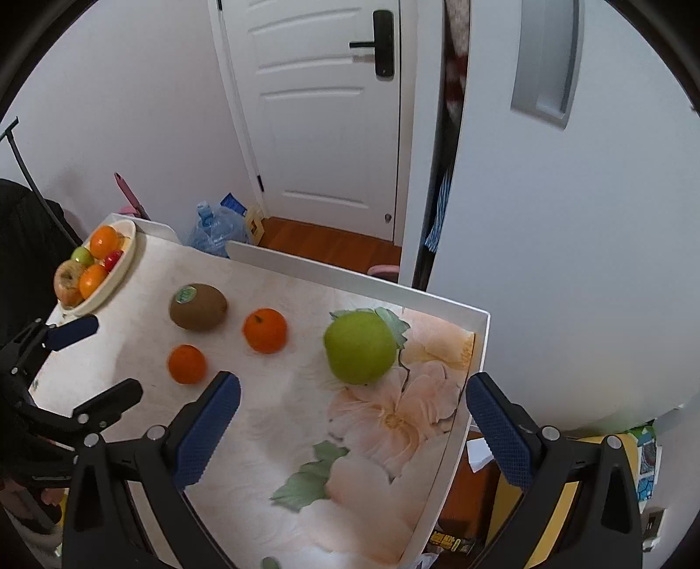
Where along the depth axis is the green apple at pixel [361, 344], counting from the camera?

Around 6.9 inches.

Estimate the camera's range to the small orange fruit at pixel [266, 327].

Around 8.2 inches.

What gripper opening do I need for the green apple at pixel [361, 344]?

Around 1.9 inches.

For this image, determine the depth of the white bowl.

Around 13.1 inches.

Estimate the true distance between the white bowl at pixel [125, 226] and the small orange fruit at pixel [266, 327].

Around 14.9 inches.

